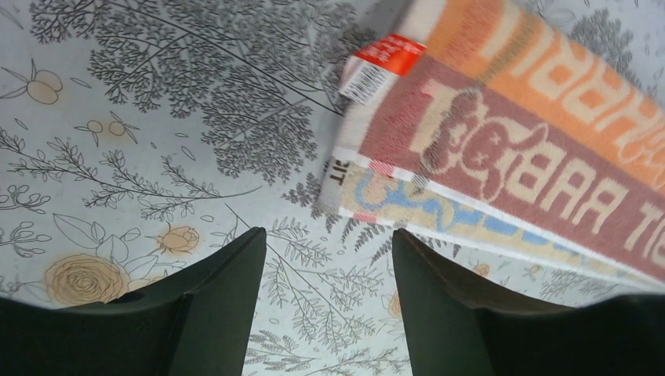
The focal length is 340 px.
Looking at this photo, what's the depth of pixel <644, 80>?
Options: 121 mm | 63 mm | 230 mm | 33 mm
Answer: 230 mm
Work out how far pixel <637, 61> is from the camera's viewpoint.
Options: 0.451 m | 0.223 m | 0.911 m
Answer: 0.223 m
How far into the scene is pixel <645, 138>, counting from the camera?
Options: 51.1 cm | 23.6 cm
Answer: 23.6 cm
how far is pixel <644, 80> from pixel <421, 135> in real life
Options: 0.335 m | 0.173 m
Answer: 0.173 m
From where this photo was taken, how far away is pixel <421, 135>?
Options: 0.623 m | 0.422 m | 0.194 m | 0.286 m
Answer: 0.194 m
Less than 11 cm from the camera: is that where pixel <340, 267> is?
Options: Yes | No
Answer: No
